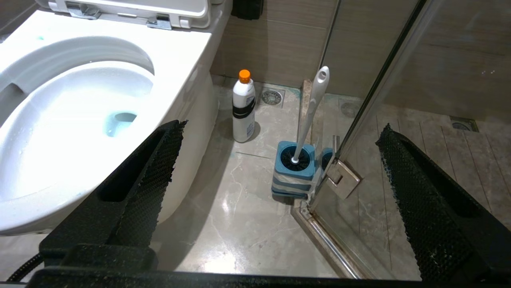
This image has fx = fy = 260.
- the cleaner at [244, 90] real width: 7 centimeters
